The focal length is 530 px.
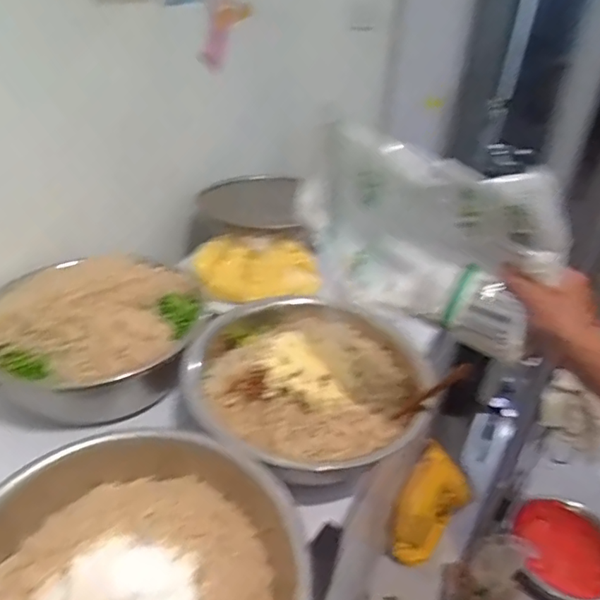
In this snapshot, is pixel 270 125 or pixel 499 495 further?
pixel 270 125

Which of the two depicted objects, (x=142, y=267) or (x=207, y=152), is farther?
(x=207, y=152)

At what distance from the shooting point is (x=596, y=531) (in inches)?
62.50

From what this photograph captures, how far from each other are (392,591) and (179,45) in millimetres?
1565

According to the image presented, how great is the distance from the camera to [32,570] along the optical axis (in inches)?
22.99

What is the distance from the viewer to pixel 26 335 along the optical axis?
0.832 metres

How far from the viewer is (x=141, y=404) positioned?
872mm

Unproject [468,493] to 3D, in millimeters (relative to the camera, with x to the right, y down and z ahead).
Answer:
(500, 573, 1584)

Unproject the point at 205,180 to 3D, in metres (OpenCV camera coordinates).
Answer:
(-0.293, -0.372, 1.639)

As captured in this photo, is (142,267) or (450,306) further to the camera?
(142,267)

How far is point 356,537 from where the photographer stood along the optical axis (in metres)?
1.457

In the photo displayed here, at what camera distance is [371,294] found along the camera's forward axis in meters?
0.680

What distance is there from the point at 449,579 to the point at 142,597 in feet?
3.979

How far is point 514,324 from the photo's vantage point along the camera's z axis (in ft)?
1.894

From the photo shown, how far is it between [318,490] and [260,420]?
129 mm

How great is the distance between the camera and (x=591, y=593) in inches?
60.91

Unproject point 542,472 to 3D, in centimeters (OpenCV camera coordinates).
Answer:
(72.6, 51.7, 160.1)

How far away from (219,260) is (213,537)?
701mm

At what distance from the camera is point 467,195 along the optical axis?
54.9 centimetres

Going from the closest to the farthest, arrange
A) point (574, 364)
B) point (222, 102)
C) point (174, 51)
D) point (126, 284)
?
point (574, 364)
point (126, 284)
point (174, 51)
point (222, 102)

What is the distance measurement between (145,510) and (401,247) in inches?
17.89

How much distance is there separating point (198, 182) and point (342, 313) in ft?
2.795

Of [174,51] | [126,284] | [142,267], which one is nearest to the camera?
[126,284]
